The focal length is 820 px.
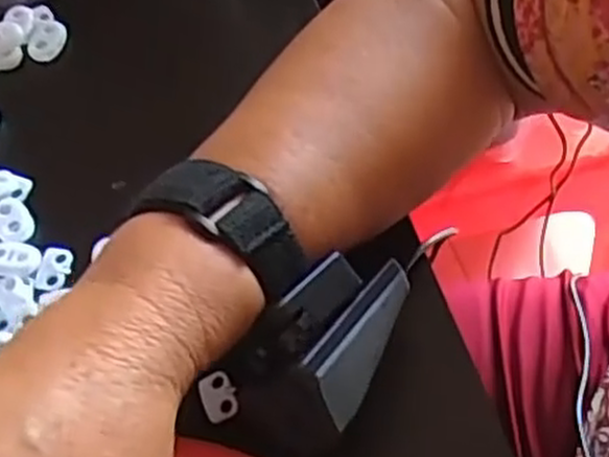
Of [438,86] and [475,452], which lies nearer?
[438,86]

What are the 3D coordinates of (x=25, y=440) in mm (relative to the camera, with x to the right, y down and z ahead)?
(-64, 49, 201)

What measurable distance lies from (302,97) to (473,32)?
7.4cm

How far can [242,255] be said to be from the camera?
0.25 m

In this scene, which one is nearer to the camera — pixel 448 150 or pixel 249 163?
pixel 249 163

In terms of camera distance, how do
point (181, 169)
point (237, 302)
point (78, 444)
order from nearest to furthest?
1. point (78, 444)
2. point (237, 302)
3. point (181, 169)

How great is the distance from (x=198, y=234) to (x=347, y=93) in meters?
0.08

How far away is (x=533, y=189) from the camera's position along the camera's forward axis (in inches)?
26.88

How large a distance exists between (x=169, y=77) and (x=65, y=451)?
285 mm

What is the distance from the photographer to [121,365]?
22.1 centimetres

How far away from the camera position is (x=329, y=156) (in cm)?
27.8

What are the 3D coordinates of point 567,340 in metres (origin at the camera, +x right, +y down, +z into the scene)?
(0.156, 0.066, 0.475)

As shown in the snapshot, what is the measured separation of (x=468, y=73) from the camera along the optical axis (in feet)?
1.01

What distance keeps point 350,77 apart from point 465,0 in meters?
0.06

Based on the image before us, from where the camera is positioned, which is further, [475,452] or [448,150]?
[475,452]

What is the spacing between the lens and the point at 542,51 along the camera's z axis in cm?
28.8

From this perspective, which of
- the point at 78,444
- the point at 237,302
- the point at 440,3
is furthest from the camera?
the point at 440,3

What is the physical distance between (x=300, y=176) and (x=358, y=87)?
43 millimetres

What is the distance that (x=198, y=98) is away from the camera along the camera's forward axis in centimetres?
46.4

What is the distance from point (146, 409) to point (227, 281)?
45 millimetres

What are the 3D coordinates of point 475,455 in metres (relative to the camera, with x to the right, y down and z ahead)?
(0.096, 0.126, 0.457)

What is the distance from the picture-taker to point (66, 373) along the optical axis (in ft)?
0.71

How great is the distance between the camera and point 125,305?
23.3 cm
